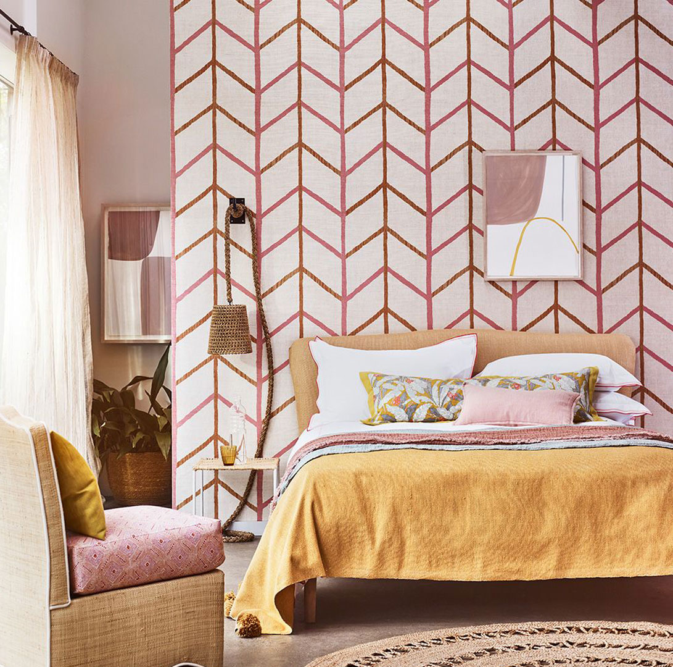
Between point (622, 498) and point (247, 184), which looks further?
point (247, 184)

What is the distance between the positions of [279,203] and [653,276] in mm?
2104

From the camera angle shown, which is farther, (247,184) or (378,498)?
(247,184)

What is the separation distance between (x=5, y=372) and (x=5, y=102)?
4.76 ft

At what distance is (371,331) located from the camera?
4320 millimetres

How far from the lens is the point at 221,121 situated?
169 inches

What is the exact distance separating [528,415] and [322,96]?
6.85 feet

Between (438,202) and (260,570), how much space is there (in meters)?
2.39

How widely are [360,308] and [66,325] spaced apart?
1.61 meters

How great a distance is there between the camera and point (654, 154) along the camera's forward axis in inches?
172

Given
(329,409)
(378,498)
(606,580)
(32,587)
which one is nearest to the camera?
(32,587)

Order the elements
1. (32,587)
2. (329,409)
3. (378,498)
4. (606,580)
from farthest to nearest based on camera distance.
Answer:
(329,409) > (606,580) > (378,498) > (32,587)

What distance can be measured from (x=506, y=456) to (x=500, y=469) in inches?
4.9

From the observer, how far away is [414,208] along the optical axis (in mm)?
4340

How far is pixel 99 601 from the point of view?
81.9 inches

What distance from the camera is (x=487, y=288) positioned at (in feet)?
14.3

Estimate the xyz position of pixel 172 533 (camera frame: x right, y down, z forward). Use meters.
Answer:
(-0.46, 0.56, 2.23)

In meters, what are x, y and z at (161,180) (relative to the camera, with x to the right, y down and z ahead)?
(-1.15, -1.01, 5.19)

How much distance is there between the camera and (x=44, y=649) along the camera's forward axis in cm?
201

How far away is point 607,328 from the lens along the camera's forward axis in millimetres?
4352

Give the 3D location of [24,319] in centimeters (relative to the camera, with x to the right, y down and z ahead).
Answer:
(-154, -7, 389)

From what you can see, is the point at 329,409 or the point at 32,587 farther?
the point at 329,409

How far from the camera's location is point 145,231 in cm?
512
